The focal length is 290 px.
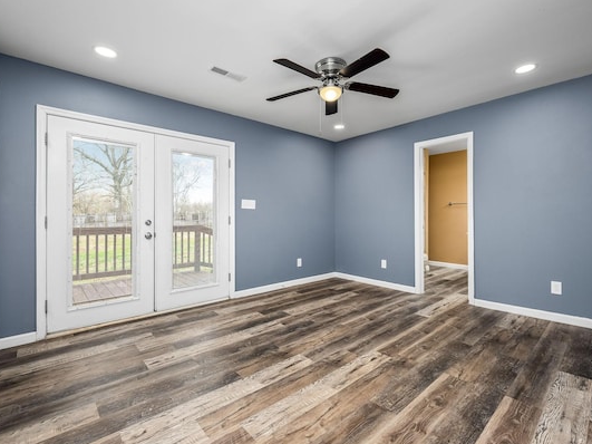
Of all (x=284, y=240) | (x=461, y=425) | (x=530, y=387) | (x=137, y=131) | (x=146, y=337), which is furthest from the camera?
(x=284, y=240)

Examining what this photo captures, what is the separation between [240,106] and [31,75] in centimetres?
200

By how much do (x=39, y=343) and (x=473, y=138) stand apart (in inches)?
203

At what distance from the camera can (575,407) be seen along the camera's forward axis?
1673 mm

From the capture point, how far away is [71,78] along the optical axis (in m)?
3.00

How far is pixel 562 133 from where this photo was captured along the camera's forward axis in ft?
9.98

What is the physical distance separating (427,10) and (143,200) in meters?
3.22

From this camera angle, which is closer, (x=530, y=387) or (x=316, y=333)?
(x=530, y=387)

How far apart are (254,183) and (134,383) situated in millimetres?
2909

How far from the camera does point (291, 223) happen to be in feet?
15.9

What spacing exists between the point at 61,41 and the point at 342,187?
4.12 metres

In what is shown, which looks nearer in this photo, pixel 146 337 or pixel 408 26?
pixel 408 26

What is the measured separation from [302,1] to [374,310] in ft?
10.2

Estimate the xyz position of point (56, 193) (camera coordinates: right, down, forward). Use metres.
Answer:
(-2.30, -0.27, 2.91)

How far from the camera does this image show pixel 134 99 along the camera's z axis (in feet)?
11.0

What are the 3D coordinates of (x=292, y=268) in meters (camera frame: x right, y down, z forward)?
(-0.05, 0.77, 4.86)

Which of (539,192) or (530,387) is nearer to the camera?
(530,387)

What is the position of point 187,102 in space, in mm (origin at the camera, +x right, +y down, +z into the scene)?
(-1332, -1481, 3711)

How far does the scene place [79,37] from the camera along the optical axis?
2.44 metres

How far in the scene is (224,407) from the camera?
5.81 ft

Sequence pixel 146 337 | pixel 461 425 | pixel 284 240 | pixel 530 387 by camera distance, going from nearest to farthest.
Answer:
1. pixel 461 425
2. pixel 530 387
3. pixel 146 337
4. pixel 284 240

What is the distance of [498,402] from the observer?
1749 millimetres

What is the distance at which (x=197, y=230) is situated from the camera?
3.87m
